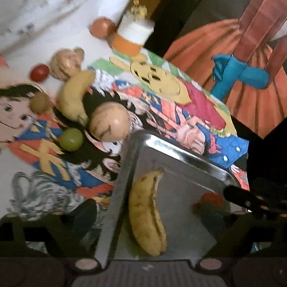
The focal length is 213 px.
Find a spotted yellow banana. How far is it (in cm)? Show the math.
Location: (147, 215)
Opposite edges: (127, 213), (159, 212)
Span in pixels = √((159 − 127)² + (213 − 212)²) = 32 px
Actual span ≈ 3.2 cm
Distance = focal length × actual span / span in pixels = 213 × 3.2 / 32 = 21.3 cm
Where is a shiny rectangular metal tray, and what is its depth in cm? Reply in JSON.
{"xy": [176, 149], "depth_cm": 33.1}
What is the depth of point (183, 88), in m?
0.54
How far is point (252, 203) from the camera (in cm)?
19.5
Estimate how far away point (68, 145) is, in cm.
22.9
